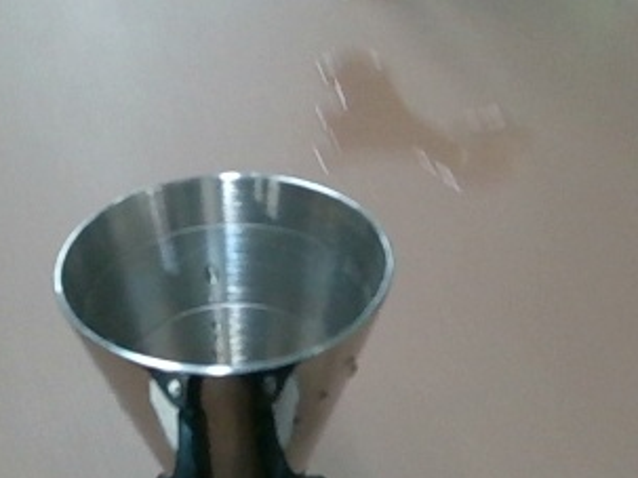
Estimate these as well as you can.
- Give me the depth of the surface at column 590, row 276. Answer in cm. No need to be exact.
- 35 centimeters
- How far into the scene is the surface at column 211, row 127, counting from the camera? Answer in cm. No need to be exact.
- 43 centimeters
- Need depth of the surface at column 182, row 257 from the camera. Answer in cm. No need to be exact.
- 13 centimeters
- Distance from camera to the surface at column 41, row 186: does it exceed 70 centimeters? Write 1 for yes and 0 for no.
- 0
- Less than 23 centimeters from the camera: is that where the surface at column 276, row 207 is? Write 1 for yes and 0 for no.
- 1
